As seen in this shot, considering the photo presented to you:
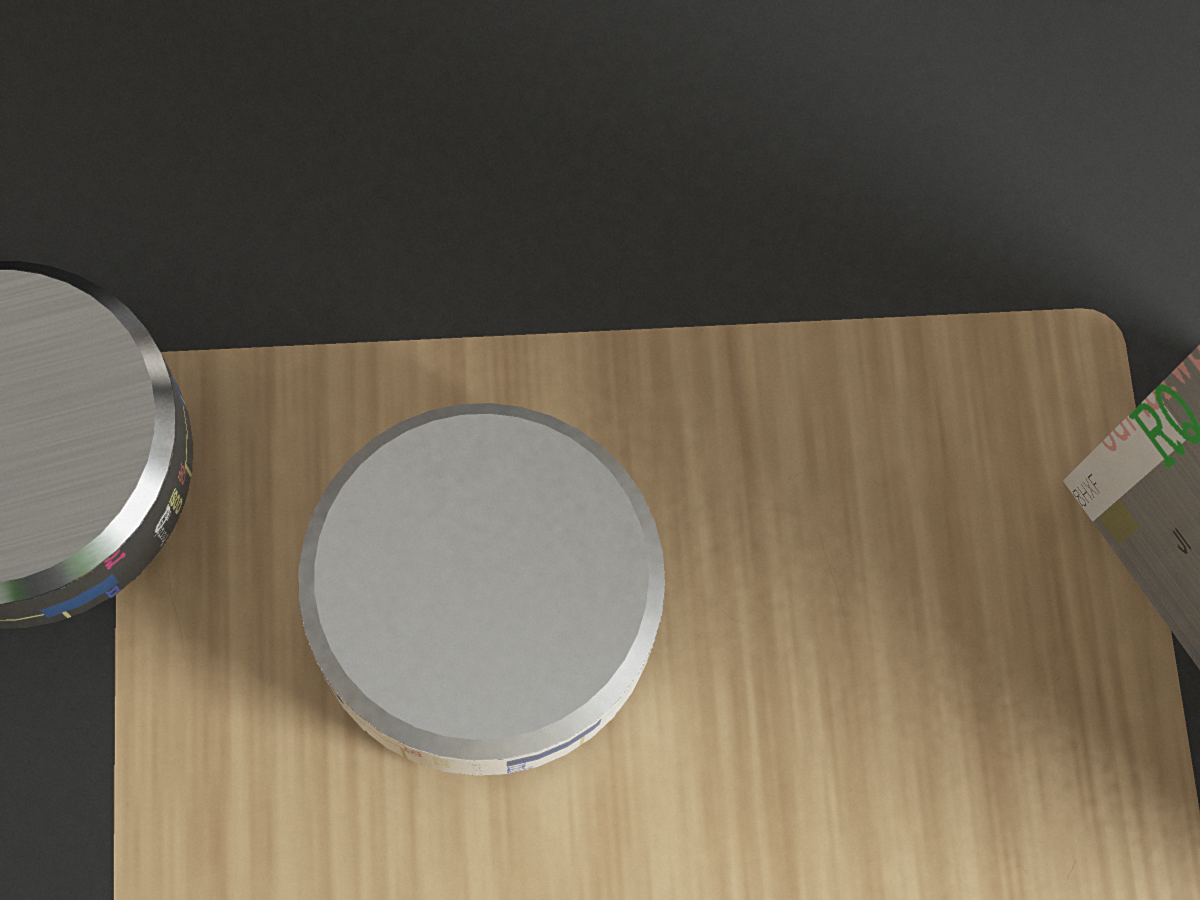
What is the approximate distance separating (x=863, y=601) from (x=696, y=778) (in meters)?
0.061

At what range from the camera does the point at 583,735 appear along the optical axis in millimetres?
440

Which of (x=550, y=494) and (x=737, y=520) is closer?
(x=550, y=494)

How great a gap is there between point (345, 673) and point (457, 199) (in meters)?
0.140

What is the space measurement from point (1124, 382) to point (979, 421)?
4.1 cm

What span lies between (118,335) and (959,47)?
0.240 metres

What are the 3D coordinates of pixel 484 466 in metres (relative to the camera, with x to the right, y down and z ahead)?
(-0.027, 0.004, 0.442)

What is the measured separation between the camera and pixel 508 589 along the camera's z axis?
433 millimetres

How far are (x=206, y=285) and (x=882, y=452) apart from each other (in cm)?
18.0

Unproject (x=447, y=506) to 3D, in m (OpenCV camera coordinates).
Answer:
(-0.035, 0.013, 0.439)

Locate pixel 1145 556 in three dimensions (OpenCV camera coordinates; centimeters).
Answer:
(13.4, 2.6, 46.4)

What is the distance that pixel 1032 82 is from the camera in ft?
1.699

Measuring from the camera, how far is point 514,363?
1.597ft

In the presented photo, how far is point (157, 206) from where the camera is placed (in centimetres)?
49.5

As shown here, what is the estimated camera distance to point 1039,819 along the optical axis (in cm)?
45.8

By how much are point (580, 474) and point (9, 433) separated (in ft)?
0.437

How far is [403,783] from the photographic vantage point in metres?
0.454

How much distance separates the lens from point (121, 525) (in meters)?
0.435

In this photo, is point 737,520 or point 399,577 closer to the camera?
point 399,577

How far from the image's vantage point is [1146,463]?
43.7cm
